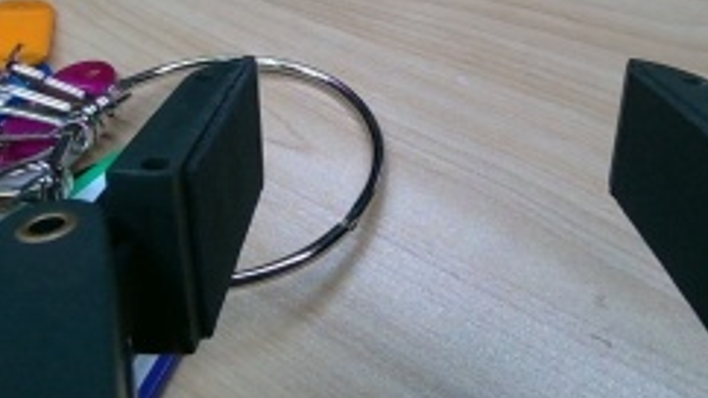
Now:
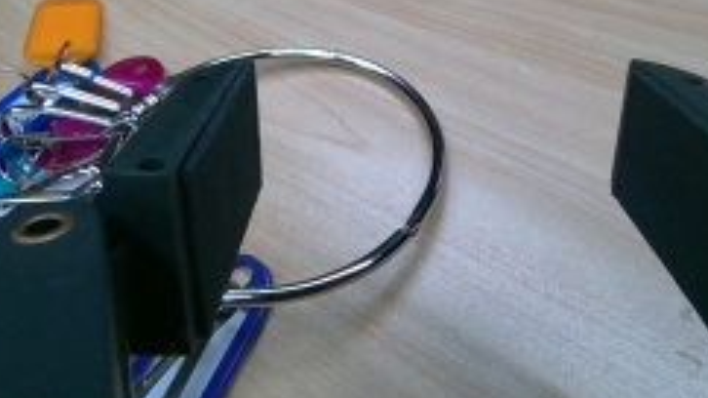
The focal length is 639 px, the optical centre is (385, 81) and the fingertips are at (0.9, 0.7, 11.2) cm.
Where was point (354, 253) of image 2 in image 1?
[295, 246]
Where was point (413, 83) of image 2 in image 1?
[358, 91]
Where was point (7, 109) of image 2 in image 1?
out of view
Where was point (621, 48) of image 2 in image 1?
[552, 62]
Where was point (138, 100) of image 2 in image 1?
[90, 102]
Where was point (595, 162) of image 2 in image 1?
[524, 165]
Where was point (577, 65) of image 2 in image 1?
[510, 77]
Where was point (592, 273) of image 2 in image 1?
[517, 265]
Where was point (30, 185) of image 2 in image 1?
out of view
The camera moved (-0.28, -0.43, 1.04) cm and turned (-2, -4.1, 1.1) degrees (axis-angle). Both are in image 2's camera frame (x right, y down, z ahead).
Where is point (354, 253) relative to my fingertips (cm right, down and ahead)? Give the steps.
In image 1: (295, 246)
Lens distortion: small
With the camera's turn undone = (295, 246) rotated by (2, 4.1, -1.1) degrees = (345, 223)
Parallax in y = 223 - 253 = -30 px
Pixels from centre = 223 - 81 = 142 px
Depth = (focal length * move down - pixels from centre * move ahead) / parallax = (639 * (-0.43) - 142 * 1.04) / (-30) = (-274.77 - 147.68) / (-30) = -422.45 / (-30) = 14.1 cm
Right of the camera = (x - centre x) * depth / focal length = (354 - 385) * 14.1 / 639 = -0.7 cm
Down from the camera = (y - centre y) * depth / focal length = (253 - 81) * 14.1 / 639 = 3.8 cm
From the fingertips = (right, down, depth) - fingertips = (-0.7, 3.8, 14.1) - (0.9, 0.7, 11.2) = (-1.6, 3.1, 2.9) cm
Between the fingers? no
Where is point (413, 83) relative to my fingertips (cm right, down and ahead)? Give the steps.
In image 1: (358, 91)
Lens distortion: small
With the camera's turn undone = (358, 91) rotated by (2, 4.1, -1.1) degrees = (404, 69)
Parallax in y = 69 - 83 = -14 px
Pixels from centre = 69 - 81 = -12 px
Depth = (focal length * move down - pixels from centre * move ahead) / parallax = (639 * (-0.43) - (-12) * 1.04) / (-14) = (-274.77 - (-12.48)) / (-14) = -262.29 / (-14) = 18.7 cm
Right of the camera = (x - centre x) * depth / focal length = (413 - 385) * 18.7 / 639 = 0.8 cm
Down from the camera = (y - centre y) * depth / focal length = (83 - 81) * 18.7 / 639 = 0.1 cm
From the fingertips = (right, down, depth) - fingertips = (0.8, 0.1, 18.7) - (0.9, 0.7, 11.2) = (-0.1, -0.6, 7.5) cm
Between the fingers? no
